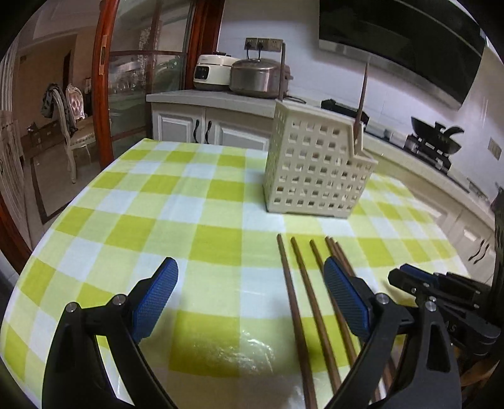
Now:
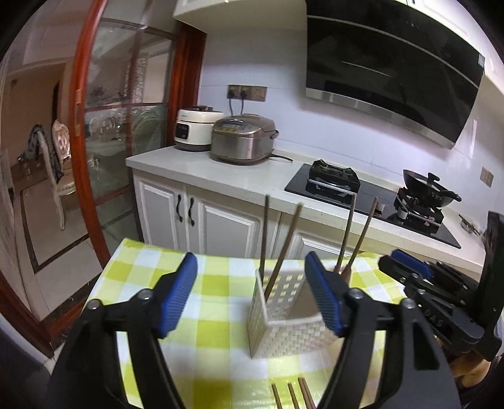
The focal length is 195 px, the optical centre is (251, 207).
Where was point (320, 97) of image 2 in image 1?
[334, 49]
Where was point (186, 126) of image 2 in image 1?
[206, 67]
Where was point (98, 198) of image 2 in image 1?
[115, 135]
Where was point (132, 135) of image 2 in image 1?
[152, 82]
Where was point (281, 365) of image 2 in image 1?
[300, 223]
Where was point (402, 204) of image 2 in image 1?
[411, 145]
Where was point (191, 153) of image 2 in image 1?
[209, 92]
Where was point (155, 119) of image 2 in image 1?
[173, 70]
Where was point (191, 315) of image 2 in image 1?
[205, 177]
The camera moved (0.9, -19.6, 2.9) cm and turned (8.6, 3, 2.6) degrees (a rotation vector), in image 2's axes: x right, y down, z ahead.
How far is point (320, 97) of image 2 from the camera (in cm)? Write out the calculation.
In image 1: (334, 49)
Lens distortion: too large to triangulate
Depth: about 82.3 cm
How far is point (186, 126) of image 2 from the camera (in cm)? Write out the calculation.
In image 1: (206, 67)
Lens distortion: too large to triangulate
Depth: about 89.6 cm
